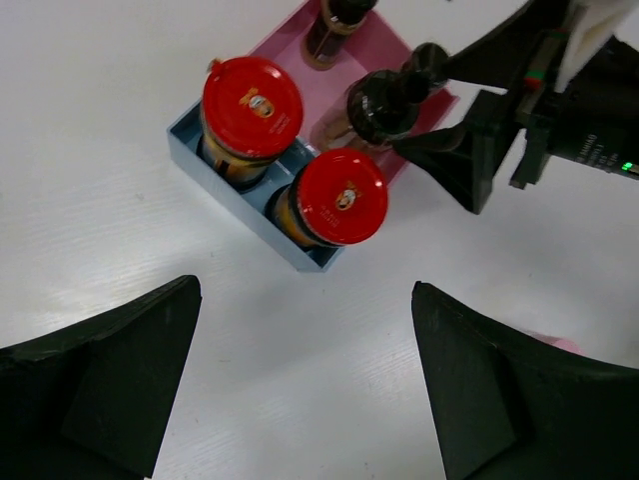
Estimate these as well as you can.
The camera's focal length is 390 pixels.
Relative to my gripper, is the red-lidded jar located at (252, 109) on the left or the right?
left
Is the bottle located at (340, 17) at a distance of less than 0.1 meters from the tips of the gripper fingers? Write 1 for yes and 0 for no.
0
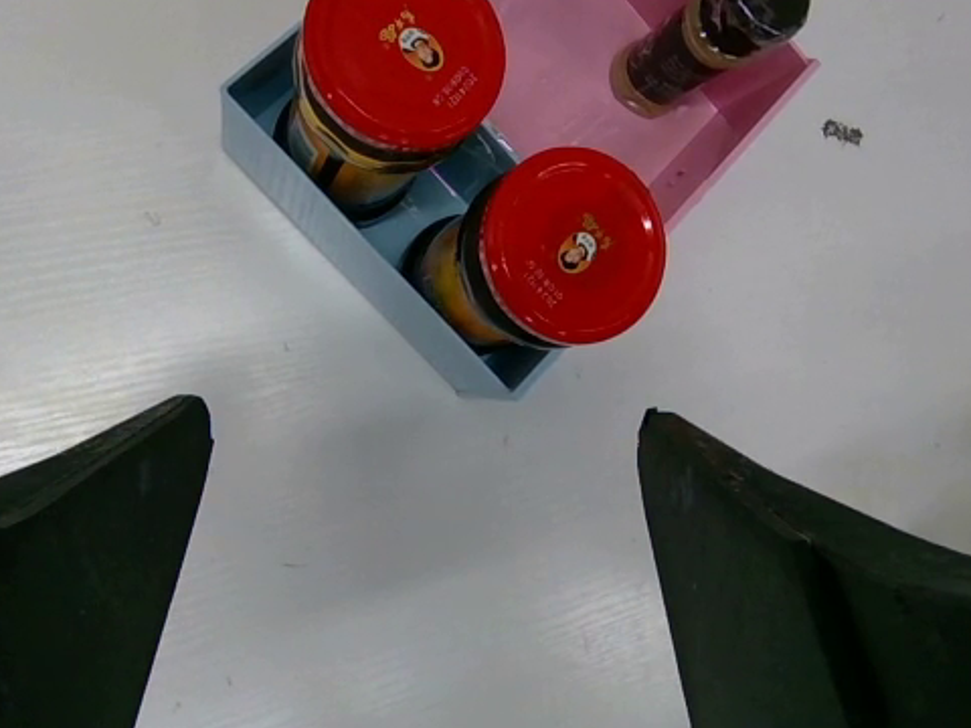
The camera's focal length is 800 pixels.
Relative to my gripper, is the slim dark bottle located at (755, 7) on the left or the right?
right
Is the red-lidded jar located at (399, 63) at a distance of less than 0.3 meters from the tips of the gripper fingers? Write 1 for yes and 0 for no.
1
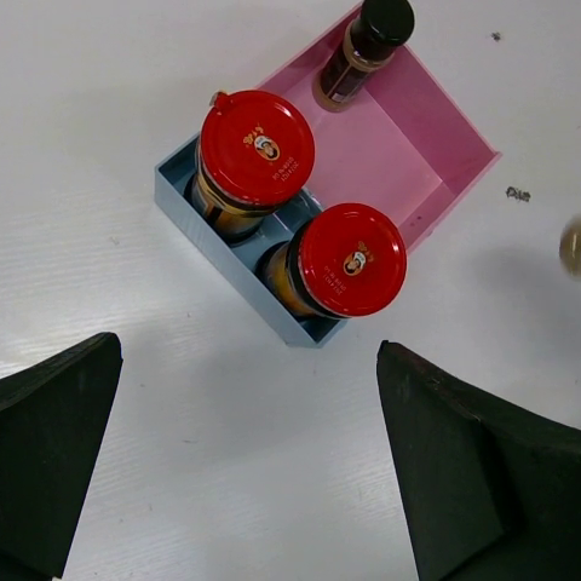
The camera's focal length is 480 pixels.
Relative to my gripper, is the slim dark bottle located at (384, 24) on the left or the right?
right
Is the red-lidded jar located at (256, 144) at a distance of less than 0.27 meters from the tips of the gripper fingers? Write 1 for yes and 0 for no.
1
